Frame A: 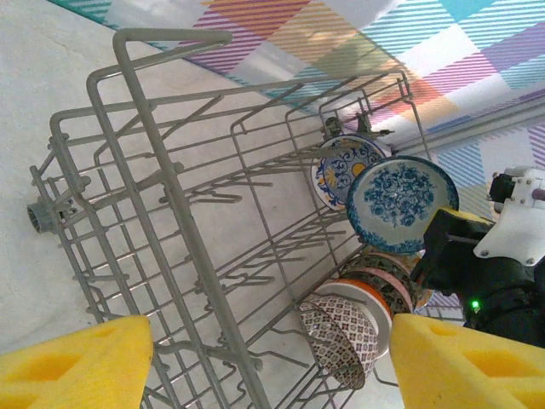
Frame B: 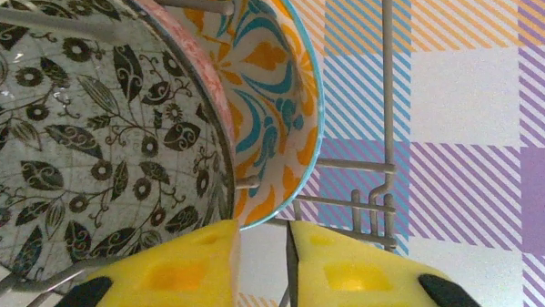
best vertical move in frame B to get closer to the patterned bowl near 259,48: up
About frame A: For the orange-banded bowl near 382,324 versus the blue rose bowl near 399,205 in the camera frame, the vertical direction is down.
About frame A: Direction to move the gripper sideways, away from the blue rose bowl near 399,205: left.
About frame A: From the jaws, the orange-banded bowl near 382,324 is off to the right as seen in the photo.
